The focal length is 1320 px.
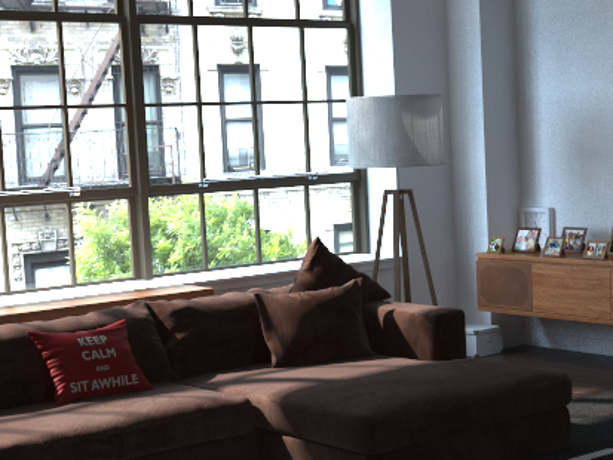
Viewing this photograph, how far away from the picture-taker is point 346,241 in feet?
27.1

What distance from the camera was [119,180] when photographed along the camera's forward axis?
7.27 m

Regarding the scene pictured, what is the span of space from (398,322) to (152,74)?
2187mm

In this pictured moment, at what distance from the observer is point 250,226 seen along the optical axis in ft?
25.7

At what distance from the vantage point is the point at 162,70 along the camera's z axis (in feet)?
24.3

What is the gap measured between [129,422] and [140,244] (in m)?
2.40

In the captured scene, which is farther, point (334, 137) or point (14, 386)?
point (334, 137)

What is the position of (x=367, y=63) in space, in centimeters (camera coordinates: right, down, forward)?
(38, -103, 815)

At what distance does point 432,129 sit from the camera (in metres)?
7.29

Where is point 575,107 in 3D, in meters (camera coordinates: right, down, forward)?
(1.60, -0.73, 7.78)

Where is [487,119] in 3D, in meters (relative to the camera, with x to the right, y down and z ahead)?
(1.11, -0.68, 8.02)

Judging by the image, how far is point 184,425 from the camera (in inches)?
203

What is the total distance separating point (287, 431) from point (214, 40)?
305 centimetres

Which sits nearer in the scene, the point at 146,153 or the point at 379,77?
the point at 146,153

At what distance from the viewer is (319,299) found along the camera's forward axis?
6.10 m

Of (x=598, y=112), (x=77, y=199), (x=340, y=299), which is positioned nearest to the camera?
(x=340, y=299)

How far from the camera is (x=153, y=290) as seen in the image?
684 centimetres

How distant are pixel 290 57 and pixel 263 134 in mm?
502

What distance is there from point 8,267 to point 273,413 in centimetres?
222

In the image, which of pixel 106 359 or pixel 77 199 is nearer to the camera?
pixel 106 359

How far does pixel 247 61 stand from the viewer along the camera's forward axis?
7.74m

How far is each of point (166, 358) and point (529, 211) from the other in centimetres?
306

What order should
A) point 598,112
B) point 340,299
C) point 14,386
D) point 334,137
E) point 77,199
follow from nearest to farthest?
point 14,386
point 340,299
point 77,199
point 598,112
point 334,137
